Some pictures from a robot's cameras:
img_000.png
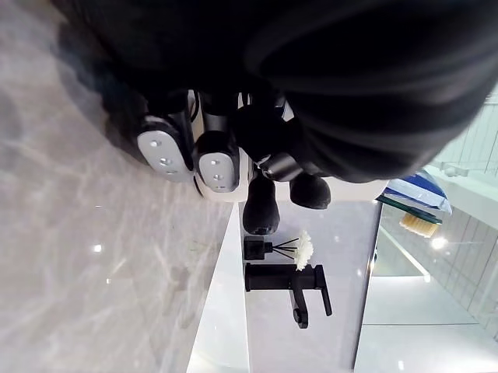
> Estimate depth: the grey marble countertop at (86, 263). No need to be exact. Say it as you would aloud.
seven centimetres
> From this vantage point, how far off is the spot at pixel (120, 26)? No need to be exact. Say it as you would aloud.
six centimetres
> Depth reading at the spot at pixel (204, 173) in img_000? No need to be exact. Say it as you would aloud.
ten centimetres
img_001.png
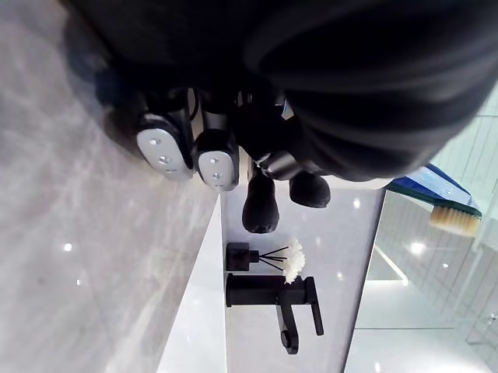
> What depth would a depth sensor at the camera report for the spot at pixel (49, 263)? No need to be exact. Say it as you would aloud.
six centimetres
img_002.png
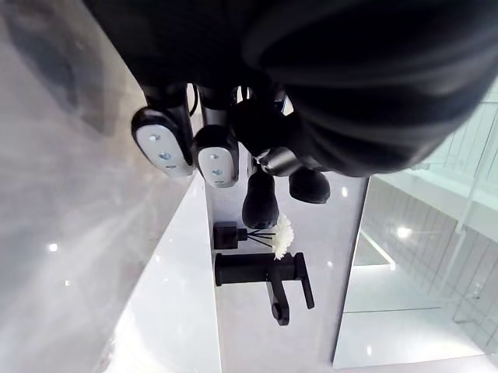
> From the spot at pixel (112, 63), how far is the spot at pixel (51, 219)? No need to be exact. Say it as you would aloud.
six centimetres
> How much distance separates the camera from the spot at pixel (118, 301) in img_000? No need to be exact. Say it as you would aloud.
nine centimetres
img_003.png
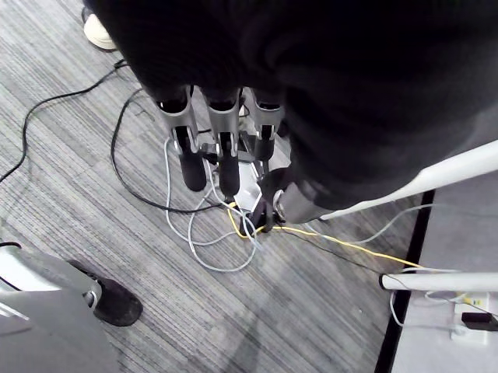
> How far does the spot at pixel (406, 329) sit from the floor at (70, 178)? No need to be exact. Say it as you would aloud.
one hundred three centimetres
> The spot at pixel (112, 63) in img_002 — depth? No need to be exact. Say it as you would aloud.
eight centimetres
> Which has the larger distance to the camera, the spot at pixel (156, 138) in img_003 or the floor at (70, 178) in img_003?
the spot at pixel (156, 138) in img_003
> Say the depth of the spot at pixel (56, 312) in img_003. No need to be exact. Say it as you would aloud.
nineteen centimetres
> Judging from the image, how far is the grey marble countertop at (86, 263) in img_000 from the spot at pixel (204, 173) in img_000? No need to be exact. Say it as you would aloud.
five centimetres
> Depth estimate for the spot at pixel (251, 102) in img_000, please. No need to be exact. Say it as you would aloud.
nine centimetres
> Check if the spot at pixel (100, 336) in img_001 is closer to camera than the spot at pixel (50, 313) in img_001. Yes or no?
no
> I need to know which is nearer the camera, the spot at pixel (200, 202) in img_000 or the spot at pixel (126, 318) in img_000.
the spot at pixel (126, 318) in img_000
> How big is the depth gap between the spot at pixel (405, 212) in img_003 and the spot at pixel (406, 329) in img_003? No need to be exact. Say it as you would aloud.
thirty-six centimetres
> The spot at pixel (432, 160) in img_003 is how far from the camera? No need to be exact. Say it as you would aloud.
six centimetres
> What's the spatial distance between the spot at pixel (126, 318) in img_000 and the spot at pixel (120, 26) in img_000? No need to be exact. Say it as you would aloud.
ten centimetres
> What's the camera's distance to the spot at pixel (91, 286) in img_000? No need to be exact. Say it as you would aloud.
eight centimetres
